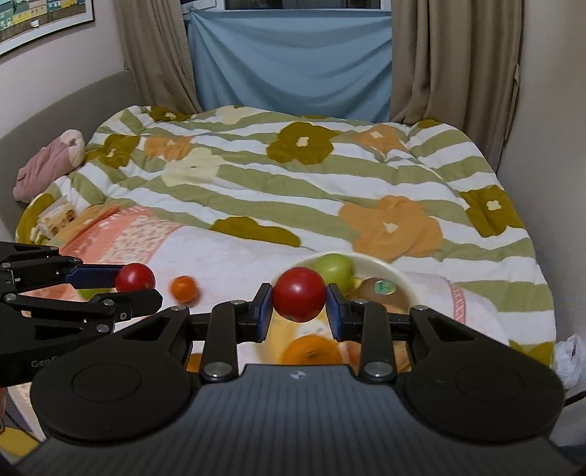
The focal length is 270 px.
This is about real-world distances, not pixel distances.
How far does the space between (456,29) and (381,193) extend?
0.816 metres

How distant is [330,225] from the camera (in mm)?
685

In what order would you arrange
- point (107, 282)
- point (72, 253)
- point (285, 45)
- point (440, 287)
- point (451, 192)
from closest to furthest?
point (107, 282) → point (440, 287) → point (72, 253) → point (451, 192) → point (285, 45)

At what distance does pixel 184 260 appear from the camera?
0.388 m

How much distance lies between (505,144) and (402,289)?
1.259 metres

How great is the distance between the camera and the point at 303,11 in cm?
107.3

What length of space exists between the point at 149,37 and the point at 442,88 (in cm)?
155.9

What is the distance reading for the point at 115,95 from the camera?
46.35 inches

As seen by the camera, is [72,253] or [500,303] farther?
[500,303]

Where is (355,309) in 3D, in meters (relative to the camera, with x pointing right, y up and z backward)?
(0.024, -0.033, -0.106)

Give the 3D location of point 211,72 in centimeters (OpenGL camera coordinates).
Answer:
(-51.1, 92.9, -139.8)

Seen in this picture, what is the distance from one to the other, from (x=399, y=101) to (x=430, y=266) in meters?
0.881

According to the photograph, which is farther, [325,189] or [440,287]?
[325,189]

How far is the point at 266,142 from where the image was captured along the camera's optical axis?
1.012 m

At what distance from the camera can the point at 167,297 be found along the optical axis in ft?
1.105

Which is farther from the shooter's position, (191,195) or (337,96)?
(337,96)

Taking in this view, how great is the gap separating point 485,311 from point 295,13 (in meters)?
1.478

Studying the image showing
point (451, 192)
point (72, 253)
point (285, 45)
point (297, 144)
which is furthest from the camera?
point (285, 45)

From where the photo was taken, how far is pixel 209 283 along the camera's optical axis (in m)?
0.356

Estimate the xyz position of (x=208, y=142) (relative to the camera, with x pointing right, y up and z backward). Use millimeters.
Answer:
(-364, 350, -1048)

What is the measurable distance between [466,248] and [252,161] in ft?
2.406

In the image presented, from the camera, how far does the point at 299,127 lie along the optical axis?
101.4 cm

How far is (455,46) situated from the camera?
31.23 inches
